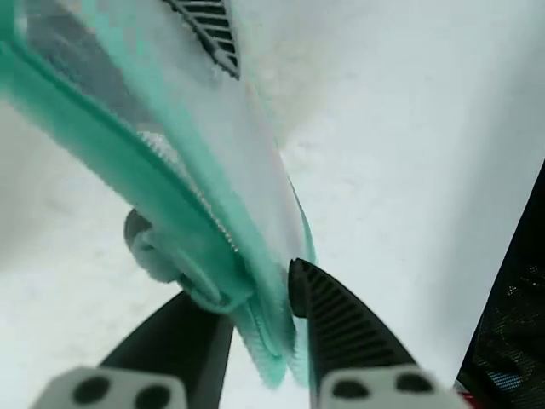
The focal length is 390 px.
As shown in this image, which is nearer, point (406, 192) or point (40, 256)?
point (40, 256)

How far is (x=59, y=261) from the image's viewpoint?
0.265 metres

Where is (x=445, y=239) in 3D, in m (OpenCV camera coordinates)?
(0.206, 0.046, 0.448)

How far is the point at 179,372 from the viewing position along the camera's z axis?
0.081m

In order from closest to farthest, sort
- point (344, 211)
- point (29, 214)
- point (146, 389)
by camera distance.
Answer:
point (146, 389)
point (29, 214)
point (344, 211)

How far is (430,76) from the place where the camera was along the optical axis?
0.371 metres

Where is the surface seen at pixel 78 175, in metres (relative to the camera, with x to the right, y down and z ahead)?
(-0.124, -0.016, 0.254)

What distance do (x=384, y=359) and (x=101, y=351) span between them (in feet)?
0.903

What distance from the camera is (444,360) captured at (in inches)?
20.56

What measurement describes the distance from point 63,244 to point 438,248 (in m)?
0.385

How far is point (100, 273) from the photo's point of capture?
0.280 m

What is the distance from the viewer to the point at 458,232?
0.455m

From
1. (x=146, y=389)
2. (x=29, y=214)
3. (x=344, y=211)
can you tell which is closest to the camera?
(x=146, y=389)

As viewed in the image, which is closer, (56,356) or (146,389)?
(146,389)

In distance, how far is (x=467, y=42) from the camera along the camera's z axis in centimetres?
37.8

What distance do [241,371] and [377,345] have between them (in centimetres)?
30.6

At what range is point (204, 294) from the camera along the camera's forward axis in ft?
0.358

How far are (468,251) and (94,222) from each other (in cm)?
42.3

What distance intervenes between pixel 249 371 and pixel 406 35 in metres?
0.342

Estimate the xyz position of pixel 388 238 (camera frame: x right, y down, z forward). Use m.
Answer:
(0.128, 0.041, 0.407)

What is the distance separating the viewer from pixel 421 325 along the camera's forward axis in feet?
1.558

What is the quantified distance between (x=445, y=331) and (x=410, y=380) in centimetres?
49.0

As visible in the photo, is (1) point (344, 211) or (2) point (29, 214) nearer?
(2) point (29, 214)
